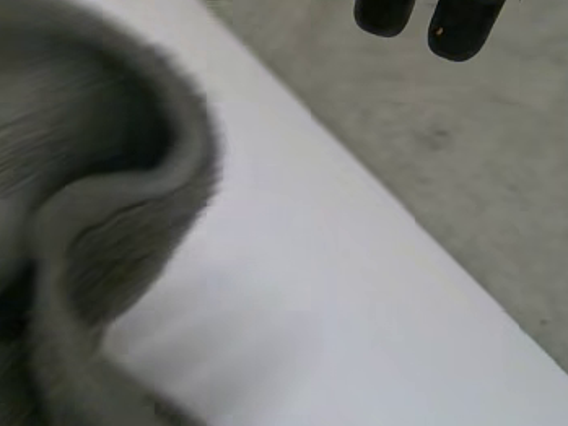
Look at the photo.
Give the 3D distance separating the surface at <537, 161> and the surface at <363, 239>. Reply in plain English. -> Straight-line distance, the surface at <537, 161> to the surface at <363, 239>: 6.7 inches.
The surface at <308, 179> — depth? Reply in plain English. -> The surface at <308, 179> is at a depth of 23.7 inches.
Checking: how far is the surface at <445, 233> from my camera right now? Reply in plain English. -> The camera is separated from the surface at <445, 233> by 25.5 inches.
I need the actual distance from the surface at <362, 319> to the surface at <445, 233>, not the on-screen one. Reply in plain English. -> From the surface at <362, 319> to the surface at <445, 233> it is 6.5 inches.
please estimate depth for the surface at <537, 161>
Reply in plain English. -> In this image, the depth of the surface at <537, 161> is roughly 23.6 inches.
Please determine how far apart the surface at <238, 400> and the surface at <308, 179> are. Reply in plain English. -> The distance from the surface at <238, 400> to the surface at <308, 179> is 9.6 inches.
